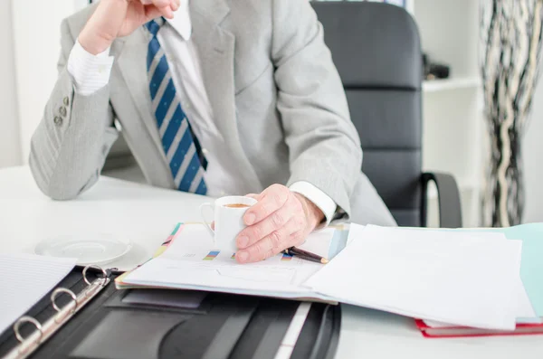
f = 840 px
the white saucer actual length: 0.12 m
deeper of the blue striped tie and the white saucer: the blue striped tie
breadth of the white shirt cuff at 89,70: 0.08 m
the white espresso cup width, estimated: 0.06 m
